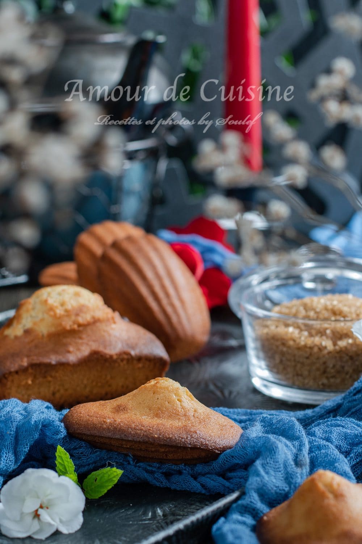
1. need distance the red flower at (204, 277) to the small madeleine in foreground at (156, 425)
~216 millimetres.
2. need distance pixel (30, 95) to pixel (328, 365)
~264 millimetres.
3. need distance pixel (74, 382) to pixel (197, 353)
~92 millimetres.
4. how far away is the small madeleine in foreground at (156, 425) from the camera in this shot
~433 millimetres.
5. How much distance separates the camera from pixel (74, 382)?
~493 millimetres.
